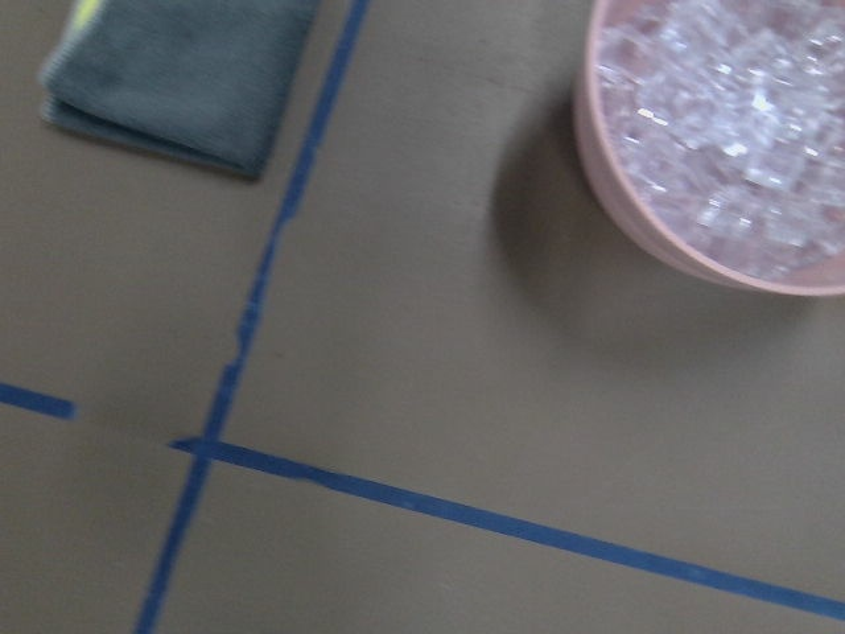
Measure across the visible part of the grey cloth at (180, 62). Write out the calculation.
Real size ~ 12.0 cm
Opposite edges: (64, 31), (289, 91)
Size in the image = sqrt((289 - 64)**2 + (91 - 31)**2) = 233 px
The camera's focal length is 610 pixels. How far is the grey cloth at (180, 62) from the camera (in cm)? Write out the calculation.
Depth = focal length * real size / size in the image = 610 * 12.0 / 233 = 31.4 cm
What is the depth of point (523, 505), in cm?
33.7
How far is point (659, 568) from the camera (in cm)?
34.4
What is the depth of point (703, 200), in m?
0.327
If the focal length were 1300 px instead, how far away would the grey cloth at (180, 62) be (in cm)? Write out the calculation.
Depth = focal length * real size / size in the image = 1300 * 12.0 / 233 = 67.0 cm
